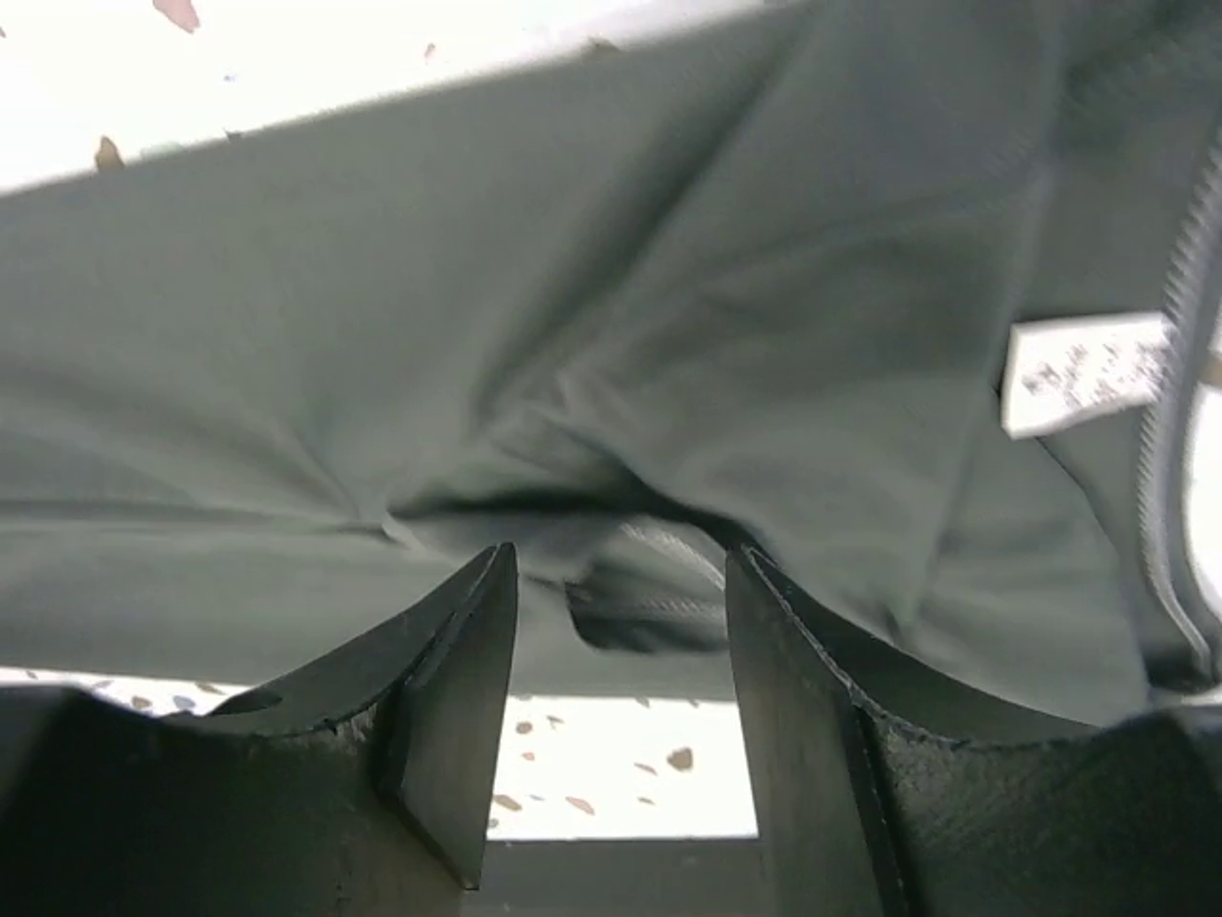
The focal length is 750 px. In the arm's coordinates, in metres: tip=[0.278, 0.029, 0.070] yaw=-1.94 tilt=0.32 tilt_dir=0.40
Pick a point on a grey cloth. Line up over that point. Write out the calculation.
Grey cloth: pixel (715, 272)
Going straight down, the gripper lands at: (664, 430)
Gap right in the image ≈ 0.009 m
Gap up in the image ≈ 0.040 m
Image right, in the arm's axes = (cos(yaw), sin(yaw)) = (cos(-1.94), sin(-1.94)) = (-0.361, -0.933)
Image up, in the arm's axes = (-sin(yaw), cos(yaw)) = (0.933, -0.361)
Move = gap right * image right + gap up * image up = 0.009 * (-0.361, -0.933) + 0.040 * (0.933, -0.361) = (0.034, -0.023) m
Goal = tip + move = (0.278, 0.029) + (0.034, -0.023) = (0.312, 0.006) m
Distance to move = sqrt(0.034^2 + (-0.023)^2) = 0.041 m
Lined up before moving (within 0.02 m)? 0.041 >= 0.02, so no
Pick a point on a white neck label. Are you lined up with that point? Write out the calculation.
White neck label: pixel (1075, 371)
Going straight down, the gripper lands at: (664, 430)
Gap right in the image ≈ 0.091 m
Gap up in the image ≈ 0.021 m
Image right, in the arm's axes = (cos(yaw), sin(yaw)) = (cos(-1.94), sin(-1.94)) = (-0.361, -0.933)
Image up, in the arm's axes = (-sin(yaw), cos(yaw)) = (0.933, -0.361)
Move = gap right * image right + gap up * image up = 0.091 * (-0.361, -0.933) + 0.021 * (0.933, -0.361) = (-0.013, -0.092) m
Goal = tip + move = (0.278, 0.029) + (-0.013, -0.092) = (0.265, -0.063) m
Distance to move = sqrt((-0.013)^2 + (-0.092)^2) = 0.093 m
Lined up (within 0.02 m)? 0.093 >= 0.02, so no
